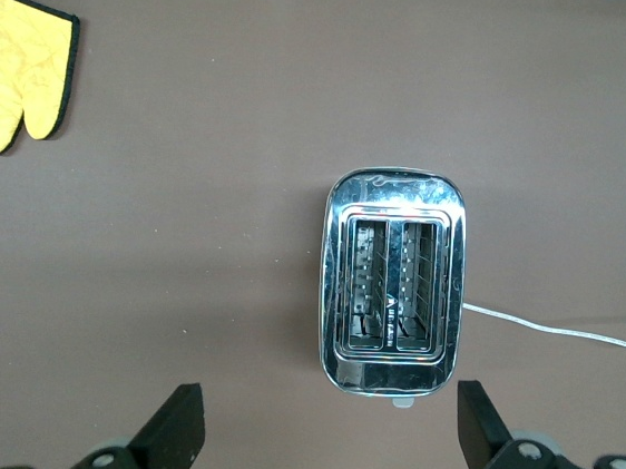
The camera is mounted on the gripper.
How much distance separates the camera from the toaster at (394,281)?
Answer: ~46.8cm
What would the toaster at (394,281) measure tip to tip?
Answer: ~24.7cm
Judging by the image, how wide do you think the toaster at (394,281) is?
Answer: ~15.4cm
